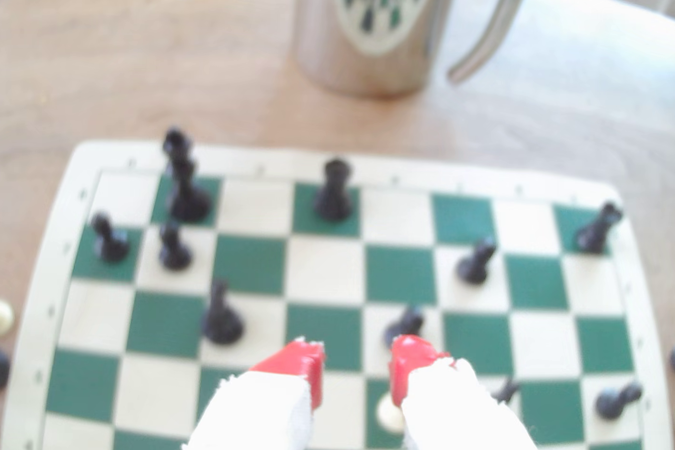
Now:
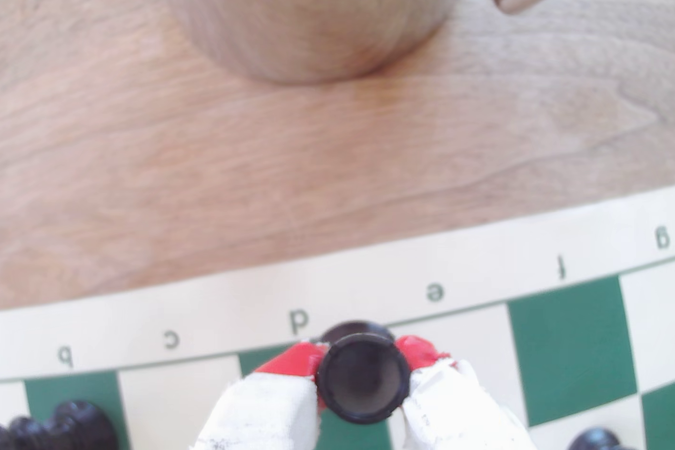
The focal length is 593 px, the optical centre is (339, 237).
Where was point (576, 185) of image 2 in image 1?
[473, 160]
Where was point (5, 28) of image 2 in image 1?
[188, 30]
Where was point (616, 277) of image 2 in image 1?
[490, 199]
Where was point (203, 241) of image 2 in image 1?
[287, 138]
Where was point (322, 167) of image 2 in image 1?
[351, 126]
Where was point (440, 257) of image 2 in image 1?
[399, 168]
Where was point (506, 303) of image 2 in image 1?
[429, 193]
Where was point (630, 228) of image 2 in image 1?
[500, 181]
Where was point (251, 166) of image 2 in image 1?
[317, 118]
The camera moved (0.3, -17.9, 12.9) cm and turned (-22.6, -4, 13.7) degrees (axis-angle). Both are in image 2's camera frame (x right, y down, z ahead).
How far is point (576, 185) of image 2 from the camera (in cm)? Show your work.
Match in image 1: (473, 160)
Lens distortion: too large to triangulate
Depth: about 16.5 cm
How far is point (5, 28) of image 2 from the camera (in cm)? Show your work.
Match in image 1: (188, 30)
Lens distortion: too large to triangulate
Depth: about 19.3 cm
